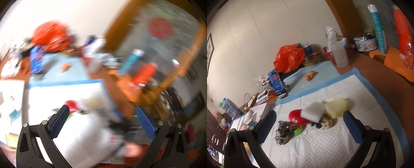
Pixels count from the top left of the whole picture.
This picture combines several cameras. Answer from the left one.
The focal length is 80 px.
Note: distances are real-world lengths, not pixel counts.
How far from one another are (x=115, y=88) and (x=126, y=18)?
2.540 ft

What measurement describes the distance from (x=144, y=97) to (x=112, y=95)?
327mm

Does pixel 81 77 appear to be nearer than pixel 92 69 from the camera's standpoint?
Yes

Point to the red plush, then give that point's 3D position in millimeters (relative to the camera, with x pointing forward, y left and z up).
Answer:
[71,104], at (312, 132, -87)

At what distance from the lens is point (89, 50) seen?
605mm

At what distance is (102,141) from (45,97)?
0.351 m

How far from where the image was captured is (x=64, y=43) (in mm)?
472

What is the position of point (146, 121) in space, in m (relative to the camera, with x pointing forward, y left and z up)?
(0.074, -0.050, -0.042)

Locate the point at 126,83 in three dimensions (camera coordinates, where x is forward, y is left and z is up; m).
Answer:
(0.790, -0.245, 0.013)

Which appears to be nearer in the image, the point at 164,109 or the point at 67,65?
the point at 67,65

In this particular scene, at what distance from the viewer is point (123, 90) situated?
0.678 meters

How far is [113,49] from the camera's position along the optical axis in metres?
0.976

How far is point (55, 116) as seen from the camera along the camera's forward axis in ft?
0.247

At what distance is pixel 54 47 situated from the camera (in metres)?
0.435

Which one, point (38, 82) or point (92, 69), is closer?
point (38, 82)

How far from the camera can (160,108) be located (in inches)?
52.35

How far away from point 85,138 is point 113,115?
8.92 inches

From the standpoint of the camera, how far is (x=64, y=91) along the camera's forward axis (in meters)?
0.398
